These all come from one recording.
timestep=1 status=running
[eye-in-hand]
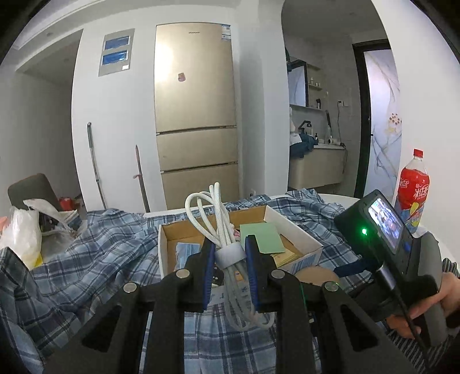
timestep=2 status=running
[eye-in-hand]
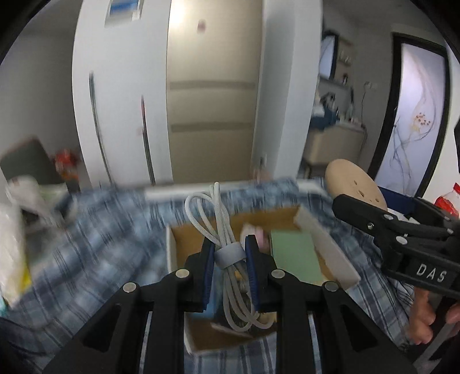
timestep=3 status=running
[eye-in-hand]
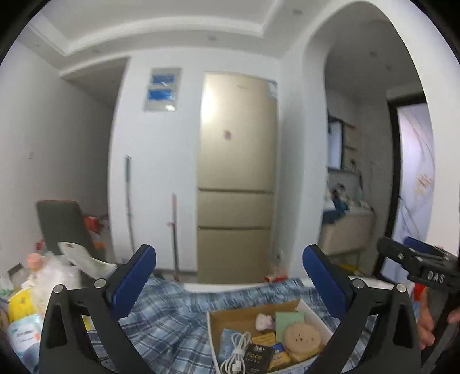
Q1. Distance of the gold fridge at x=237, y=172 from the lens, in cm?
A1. 111.6 cm

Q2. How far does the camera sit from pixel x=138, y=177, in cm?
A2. 149.9 cm

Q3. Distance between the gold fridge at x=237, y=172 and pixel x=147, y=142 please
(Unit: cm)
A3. 95.1 cm

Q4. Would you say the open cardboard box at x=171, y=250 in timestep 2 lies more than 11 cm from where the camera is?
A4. yes

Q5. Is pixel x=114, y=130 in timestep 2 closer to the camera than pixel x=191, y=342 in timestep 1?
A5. no

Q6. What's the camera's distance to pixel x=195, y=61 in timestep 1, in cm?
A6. 87.6 cm

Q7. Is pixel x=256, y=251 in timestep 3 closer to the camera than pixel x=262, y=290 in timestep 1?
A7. no

